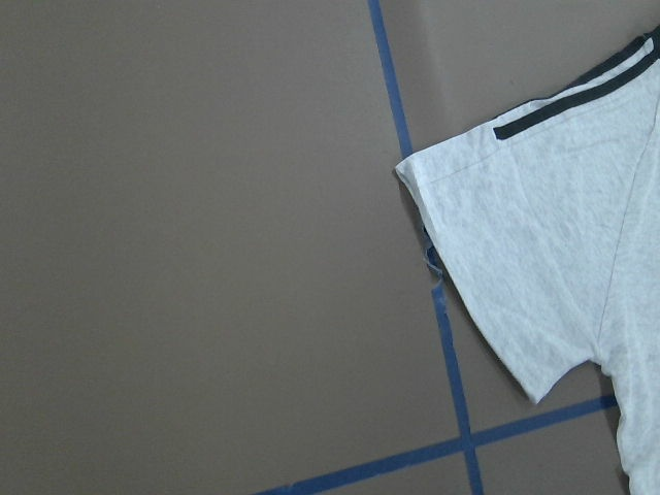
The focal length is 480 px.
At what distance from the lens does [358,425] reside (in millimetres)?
335

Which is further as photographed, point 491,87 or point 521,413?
point 491,87

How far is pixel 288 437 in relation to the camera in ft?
1.054

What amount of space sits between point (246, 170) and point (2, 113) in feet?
0.541

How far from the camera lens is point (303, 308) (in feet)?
1.126

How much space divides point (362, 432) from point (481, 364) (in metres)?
0.107

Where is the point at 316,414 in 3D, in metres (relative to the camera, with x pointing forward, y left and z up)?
(0.329, 0.010, -0.112)

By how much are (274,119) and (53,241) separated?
17.7 cm

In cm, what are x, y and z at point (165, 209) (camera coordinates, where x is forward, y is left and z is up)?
(33.3, 11.5, 2.8)

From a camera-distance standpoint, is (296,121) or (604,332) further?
(604,332)

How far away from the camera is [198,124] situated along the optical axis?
353 millimetres

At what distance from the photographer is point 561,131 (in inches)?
17.32

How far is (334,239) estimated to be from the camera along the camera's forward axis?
0.361 meters

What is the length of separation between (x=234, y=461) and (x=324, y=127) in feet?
0.822

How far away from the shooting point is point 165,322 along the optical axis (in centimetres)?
31.7

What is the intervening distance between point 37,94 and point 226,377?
9.17 inches

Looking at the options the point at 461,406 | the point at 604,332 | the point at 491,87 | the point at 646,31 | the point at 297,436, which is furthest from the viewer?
the point at 646,31

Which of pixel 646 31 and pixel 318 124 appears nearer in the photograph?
pixel 318 124

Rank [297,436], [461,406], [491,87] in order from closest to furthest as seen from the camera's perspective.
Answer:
[297,436] → [461,406] → [491,87]

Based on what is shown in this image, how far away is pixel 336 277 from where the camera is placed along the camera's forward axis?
35.5 cm

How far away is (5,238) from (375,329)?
0.253 m

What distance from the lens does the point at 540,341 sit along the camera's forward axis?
38.5cm

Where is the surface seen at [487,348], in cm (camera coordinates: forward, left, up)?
(37.4, -12.2, -7.6)
